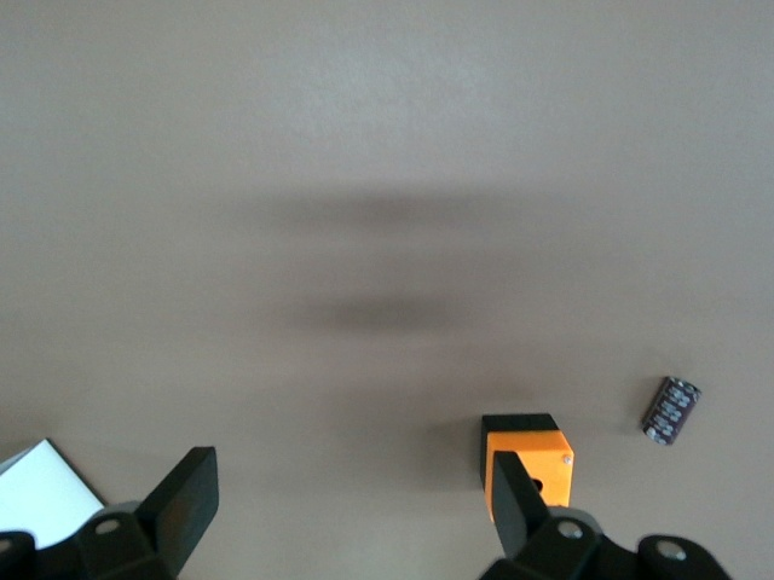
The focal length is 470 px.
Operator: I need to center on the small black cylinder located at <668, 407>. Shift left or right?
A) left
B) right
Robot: B
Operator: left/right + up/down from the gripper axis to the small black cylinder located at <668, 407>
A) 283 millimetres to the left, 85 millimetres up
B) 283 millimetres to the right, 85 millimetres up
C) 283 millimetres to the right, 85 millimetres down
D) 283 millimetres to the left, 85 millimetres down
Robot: C
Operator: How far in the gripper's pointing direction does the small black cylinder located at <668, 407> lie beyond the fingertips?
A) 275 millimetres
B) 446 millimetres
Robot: A
